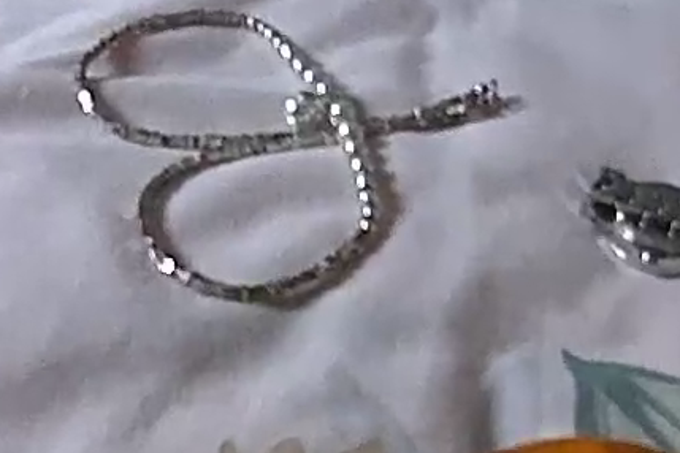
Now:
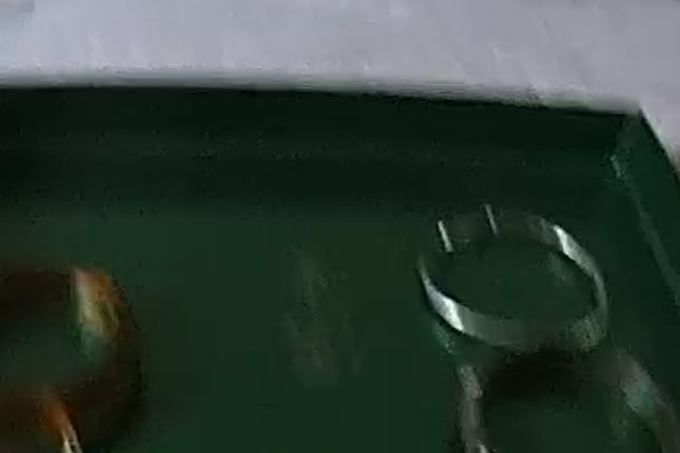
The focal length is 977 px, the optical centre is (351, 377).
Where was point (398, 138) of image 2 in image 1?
out of view
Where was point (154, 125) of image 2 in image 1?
out of view
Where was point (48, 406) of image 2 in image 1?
out of view
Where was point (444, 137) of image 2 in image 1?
out of view
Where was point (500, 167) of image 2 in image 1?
out of view
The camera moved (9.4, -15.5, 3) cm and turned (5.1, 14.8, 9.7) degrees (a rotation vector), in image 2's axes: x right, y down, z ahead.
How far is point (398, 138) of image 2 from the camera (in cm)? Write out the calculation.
Match in image 1: out of view, so can't triangulate
Depth by eye ≈ 40.9 cm
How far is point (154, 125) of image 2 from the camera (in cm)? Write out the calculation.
Match in image 1: out of view, so can't triangulate
Depth by eye ≈ 39.2 cm
